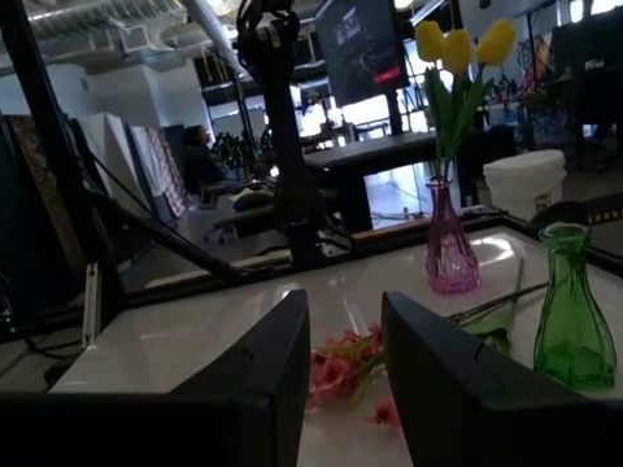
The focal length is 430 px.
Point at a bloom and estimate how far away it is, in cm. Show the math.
Location: (456, 57)
Edges: (454, 72), (461, 29)
Span in pixels = sqrt((461 - 454)**2 + (72 - 29)**2) = 44 px
Physical span ~ 4.5 cm
Distance from the camera = focal length * physical span / span in pixels = 430 * 4.5 / 44 = 44.0 cm
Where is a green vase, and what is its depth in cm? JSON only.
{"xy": [574, 354], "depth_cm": 34.1}
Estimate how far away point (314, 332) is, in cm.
53.1
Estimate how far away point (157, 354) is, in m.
0.570
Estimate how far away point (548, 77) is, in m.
4.542
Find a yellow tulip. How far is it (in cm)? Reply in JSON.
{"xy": [496, 40], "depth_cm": 44.3}
